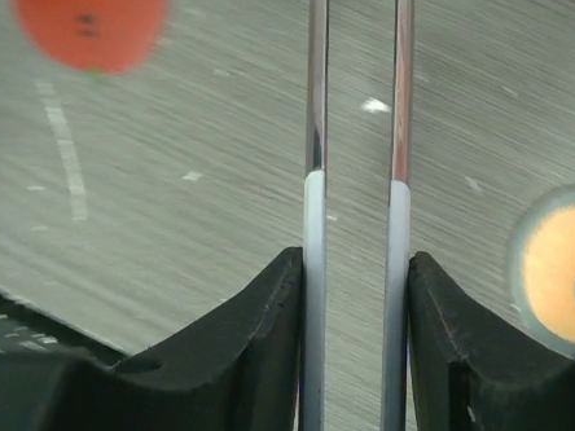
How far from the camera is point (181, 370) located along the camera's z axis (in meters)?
0.073

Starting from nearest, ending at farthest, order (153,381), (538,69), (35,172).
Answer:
(153,381) < (538,69) < (35,172)

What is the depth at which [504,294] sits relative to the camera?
0.286 metres

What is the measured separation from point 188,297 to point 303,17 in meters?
0.166

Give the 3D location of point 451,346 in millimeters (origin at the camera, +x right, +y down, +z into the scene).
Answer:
(24, 19, 79)

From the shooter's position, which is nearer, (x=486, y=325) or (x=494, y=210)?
(x=486, y=325)

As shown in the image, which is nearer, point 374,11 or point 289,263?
point 289,263

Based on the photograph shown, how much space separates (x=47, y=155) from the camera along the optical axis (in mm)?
331

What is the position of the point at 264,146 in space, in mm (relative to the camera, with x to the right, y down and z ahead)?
(-11, -36, 300)

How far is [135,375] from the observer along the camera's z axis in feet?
0.229

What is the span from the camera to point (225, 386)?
0.063 metres

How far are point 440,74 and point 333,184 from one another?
79 millimetres

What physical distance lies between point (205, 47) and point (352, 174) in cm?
10.1

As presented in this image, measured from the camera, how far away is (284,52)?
288 mm

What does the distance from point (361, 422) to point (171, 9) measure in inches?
9.76

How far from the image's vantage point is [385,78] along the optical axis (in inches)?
10.95

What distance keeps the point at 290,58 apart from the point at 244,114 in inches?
1.51

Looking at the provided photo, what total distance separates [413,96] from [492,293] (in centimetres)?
11.2

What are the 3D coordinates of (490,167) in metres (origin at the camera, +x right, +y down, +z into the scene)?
(0.104, -0.024, 0.274)

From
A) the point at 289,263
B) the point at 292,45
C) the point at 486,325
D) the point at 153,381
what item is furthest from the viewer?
the point at 292,45

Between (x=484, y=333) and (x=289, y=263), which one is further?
(x=289, y=263)

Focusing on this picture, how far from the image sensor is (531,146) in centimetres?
26.7

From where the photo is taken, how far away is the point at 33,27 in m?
0.317
